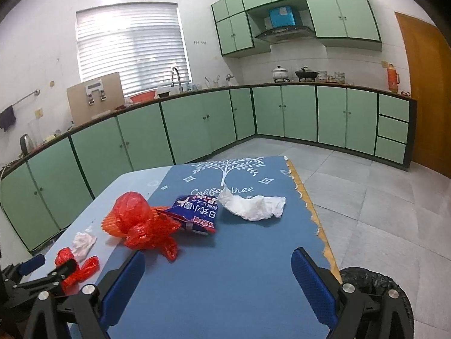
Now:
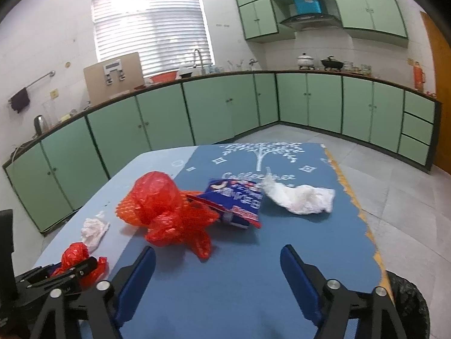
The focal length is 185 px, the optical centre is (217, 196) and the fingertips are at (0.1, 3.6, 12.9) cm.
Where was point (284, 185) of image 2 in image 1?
[241, 197]
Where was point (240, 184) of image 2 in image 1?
[199, 198]
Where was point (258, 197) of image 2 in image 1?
[214, 208]
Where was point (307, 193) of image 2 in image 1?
[258, 202]
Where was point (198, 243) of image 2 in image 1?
[166, 247]
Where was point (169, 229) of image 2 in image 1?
[142, 236]
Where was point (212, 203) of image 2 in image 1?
[176, 215]
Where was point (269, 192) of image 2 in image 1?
[225, 203]
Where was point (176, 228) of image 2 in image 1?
[148, 235]
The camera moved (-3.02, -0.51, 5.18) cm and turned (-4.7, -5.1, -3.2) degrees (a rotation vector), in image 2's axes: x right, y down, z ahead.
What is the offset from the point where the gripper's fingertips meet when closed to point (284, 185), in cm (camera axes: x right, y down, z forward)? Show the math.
Match in image 1: (241, 197)
Lens distortion: too large to triangulate
Depth ≈ 29.2 cm
Right of the camera ≈ 11.1 cm
Down from the camera ≈ -1.9 cm
From the fingertips = (right, down, depth) - fingertips = (11.1, -1.9, 29.2) - (0.1, 3.6, 12.9) = (11.0, -5.5, 16.3) cm
If I closed now, would that point be between the fingertips? no
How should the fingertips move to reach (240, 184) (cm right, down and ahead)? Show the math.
Match in image 1: (199, 198)
Lens distortion: small
Without the rotation = (199, 198) rotated by (4.7, 5.1, 3.2) degrees = (216, 182)
Parallax in x = 216 - 240 = -24 px
Pixels from centre = 216 - 217 = -1 px
Depth = (focal length · move right - pixels from centre · move ahead) / parallax = (185 · (-3.02) - (-1) · 5.18) / (-24) = (-558.7 - (-5.18)) / (-24) = -553.52 / (-24) = 23.1 cm
Right of the camera = (x - centre x) · depth / focal length = (240 - 217) · 23.1 / 185 = 2.9 cm
Down from the camera = (y - centre y) · depth / focal length = (184 - 196) · 23.1 / 185 = -1.5 cm
From the fingertips = (right, down, depth) - fingertips = (2.9, -1.5, 23.1) - (0.1, 3.6, 12.9) = (2.8, -5.1, 10.2) cm
If I closed now, would that point be between the fingertips? no
